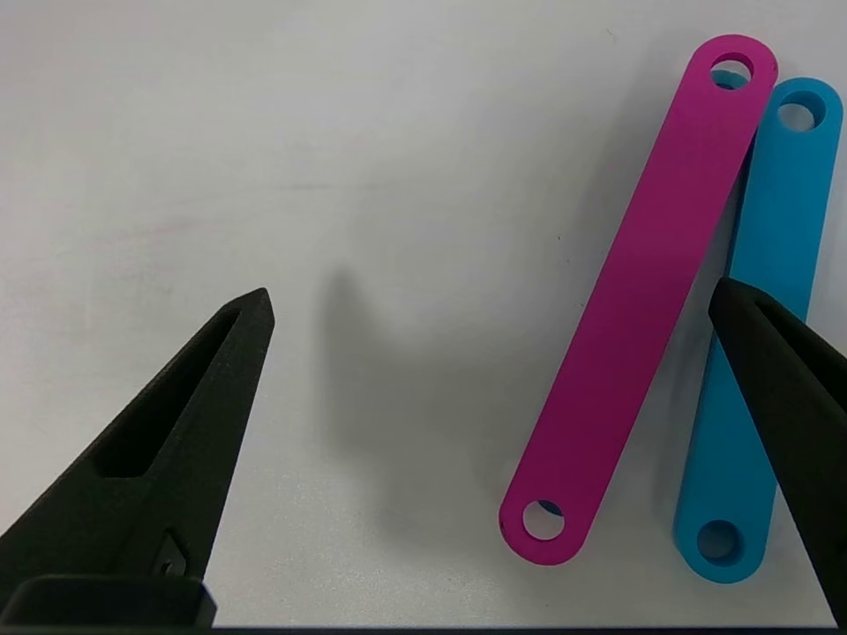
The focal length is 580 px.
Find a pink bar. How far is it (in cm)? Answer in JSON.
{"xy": [563, 474], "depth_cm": 12.8}
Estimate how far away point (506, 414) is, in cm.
14.5
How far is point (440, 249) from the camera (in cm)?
15.4
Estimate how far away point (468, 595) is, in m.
0.141
